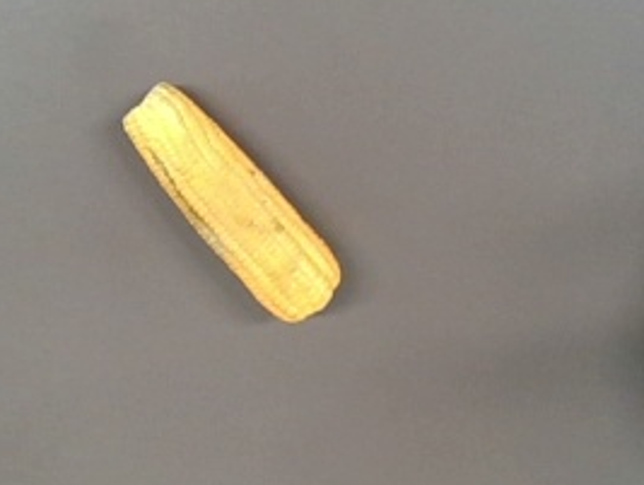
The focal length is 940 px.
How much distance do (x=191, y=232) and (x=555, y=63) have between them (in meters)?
0.23

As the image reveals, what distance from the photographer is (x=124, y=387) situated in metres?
0.57

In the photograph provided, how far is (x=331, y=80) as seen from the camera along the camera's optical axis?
0.54 meters

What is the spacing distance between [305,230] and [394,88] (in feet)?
0.32

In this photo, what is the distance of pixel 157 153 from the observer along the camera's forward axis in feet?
1.66

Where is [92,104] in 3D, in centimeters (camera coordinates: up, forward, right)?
(7.9, 53.6, -13.3)

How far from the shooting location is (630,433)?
59.4 cm

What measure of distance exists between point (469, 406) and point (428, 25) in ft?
0.76

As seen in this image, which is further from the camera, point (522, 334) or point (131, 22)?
point (522, 334)

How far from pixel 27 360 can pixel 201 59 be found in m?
0.21

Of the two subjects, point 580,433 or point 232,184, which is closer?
point 232,184

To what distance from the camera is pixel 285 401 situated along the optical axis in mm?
579

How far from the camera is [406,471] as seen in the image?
0.59 metres

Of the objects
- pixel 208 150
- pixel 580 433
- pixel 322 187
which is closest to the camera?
pixel 208 150

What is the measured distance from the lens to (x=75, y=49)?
52.9 centimetres

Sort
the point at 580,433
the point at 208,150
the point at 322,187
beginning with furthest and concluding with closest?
the point at 580,433 → the point at 322,187 → the point at 208,150

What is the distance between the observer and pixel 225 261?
1.835 ft

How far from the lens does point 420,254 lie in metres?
0.56

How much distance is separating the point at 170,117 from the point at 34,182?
3.97 inches

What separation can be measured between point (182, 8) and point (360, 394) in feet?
0.83

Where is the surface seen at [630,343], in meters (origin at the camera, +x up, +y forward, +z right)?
(-0.063, 0.582, 0.189)

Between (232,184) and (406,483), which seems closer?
(232,184)

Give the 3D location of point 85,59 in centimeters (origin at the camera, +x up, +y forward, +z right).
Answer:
(10.5, 53.0, -13.6)
